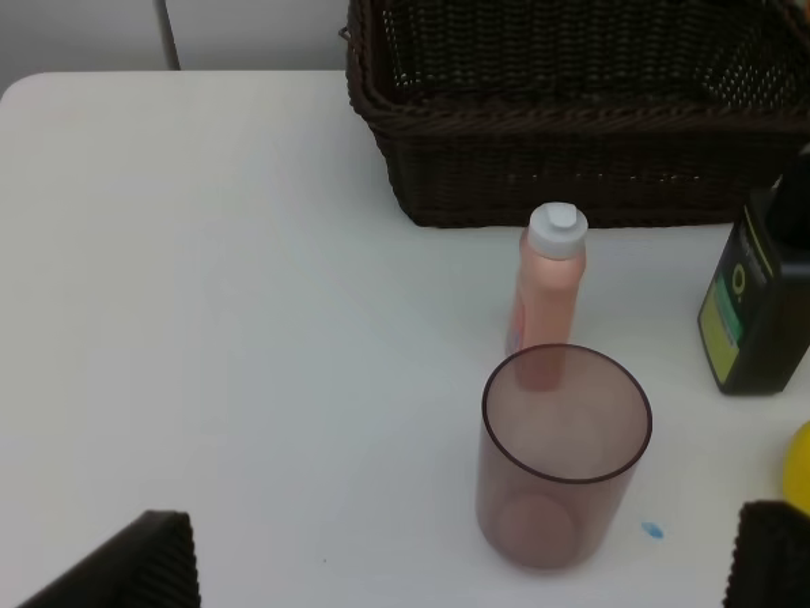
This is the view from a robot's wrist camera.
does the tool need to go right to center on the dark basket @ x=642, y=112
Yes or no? Yes.
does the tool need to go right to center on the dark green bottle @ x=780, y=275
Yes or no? Yes.
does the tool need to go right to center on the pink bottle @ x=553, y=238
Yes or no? Yes.
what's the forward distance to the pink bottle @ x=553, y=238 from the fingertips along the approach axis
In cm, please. 27.5 centimeters.
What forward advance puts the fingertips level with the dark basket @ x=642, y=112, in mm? 379 millimeters.
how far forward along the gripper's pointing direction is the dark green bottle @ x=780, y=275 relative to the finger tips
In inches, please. 10.3 inches.
